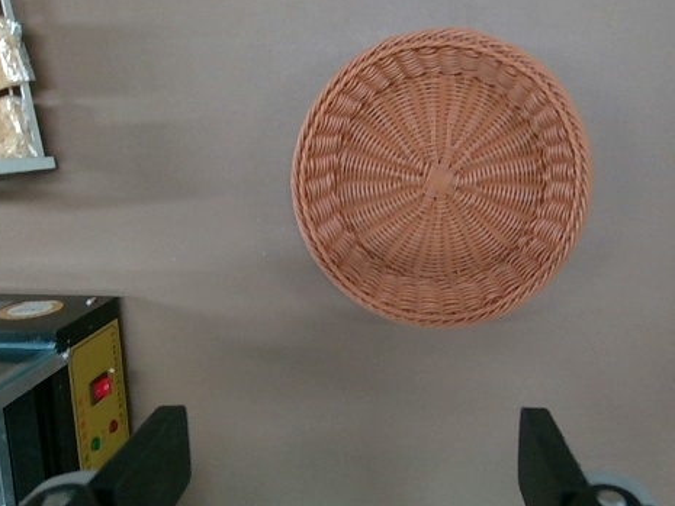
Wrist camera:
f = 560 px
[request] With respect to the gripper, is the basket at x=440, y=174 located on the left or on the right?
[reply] right
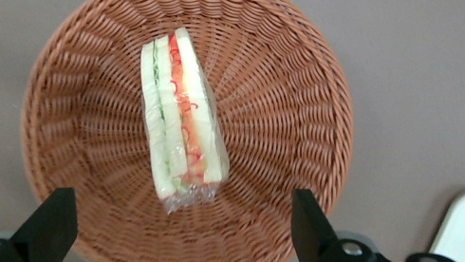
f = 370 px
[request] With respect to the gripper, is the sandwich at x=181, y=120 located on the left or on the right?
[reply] left
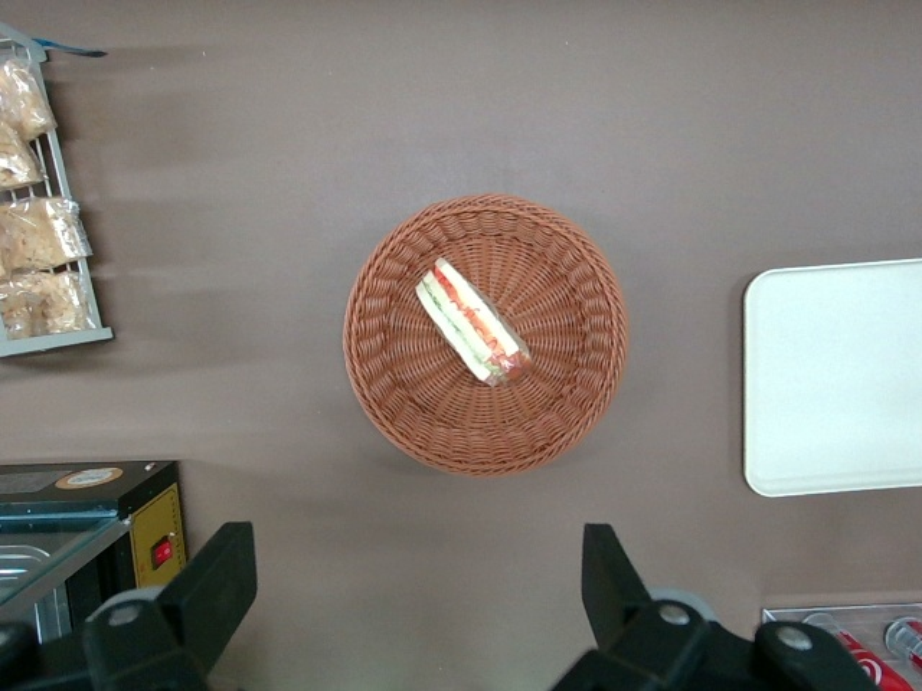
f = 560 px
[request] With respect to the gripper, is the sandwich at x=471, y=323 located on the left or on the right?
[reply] right
